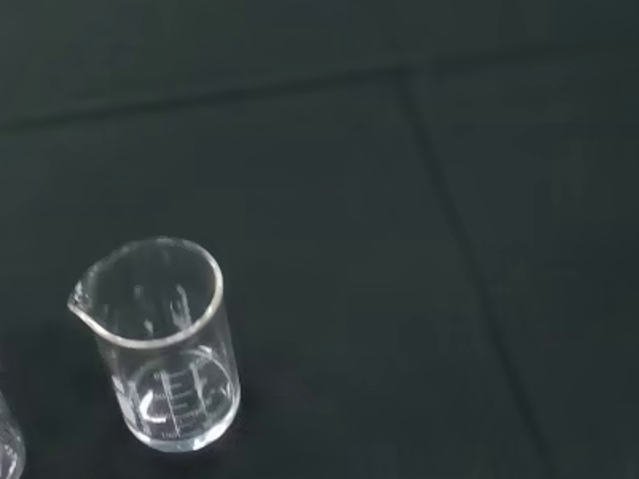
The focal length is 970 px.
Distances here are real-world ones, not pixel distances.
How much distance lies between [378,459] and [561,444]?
0.09m

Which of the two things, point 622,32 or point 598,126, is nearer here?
point 598,126

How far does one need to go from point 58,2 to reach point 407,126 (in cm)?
33.4

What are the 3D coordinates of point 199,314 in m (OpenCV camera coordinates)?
(-0.059, 0.037, 0.482)

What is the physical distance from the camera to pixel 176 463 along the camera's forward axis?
0.50m

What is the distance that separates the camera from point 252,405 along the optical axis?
0.52 metres

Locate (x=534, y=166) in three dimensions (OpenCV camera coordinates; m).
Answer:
(0.137, -0.047, 0.636)

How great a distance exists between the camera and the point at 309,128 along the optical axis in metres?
0.68

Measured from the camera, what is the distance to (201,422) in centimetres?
48.9

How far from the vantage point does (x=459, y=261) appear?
0.58 m

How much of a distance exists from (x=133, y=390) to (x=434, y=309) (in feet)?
0.60

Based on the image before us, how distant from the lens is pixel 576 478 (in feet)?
1.59

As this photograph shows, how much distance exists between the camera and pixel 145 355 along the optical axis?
43.6cm

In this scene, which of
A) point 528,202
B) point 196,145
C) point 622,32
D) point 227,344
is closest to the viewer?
point 227,344

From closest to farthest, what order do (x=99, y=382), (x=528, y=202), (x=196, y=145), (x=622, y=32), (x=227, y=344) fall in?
(x=227, y=344), (x=99, y=382), (x=528, y=202), (x=196, y=145), (x=622, y=32)

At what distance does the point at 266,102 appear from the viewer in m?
0.70

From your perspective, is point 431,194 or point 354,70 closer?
point 431,194

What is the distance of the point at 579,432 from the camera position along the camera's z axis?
1.646ft

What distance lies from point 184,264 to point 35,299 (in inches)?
5.92

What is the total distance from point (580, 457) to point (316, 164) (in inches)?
10.09

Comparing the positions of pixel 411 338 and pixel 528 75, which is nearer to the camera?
pixel 411 338

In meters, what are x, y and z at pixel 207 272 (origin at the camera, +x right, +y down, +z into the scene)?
(-0.053, 0.016, 0.465)

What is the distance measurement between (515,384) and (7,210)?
342 mm
